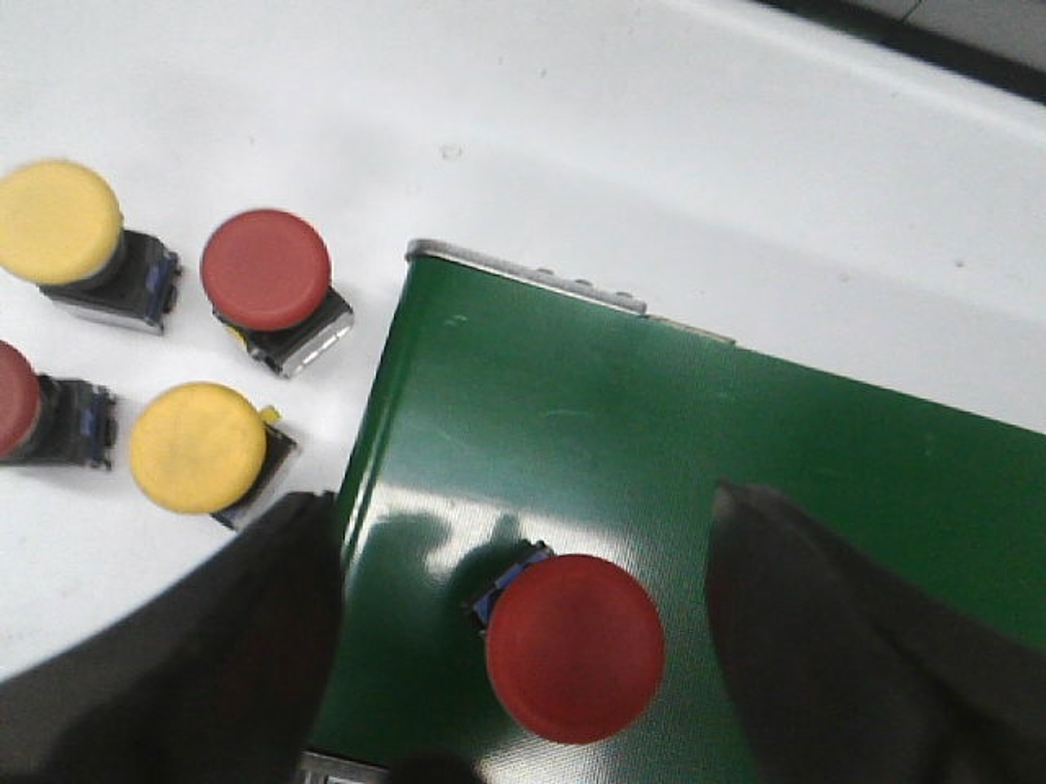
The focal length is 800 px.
Q1. Need the farther of the red button at (576, 637) and the yellow button at (59, 211) from the camera.
A1. the yellow button

Q2. narrower than 6.6 cm, the red button at (576, 637)? Reply YES or NO.
A2. YES

Q3. How distant is the yellow button at (59, 211) from the red button at (576, 637)? (in centimetres)
A3. about 19.5 cm

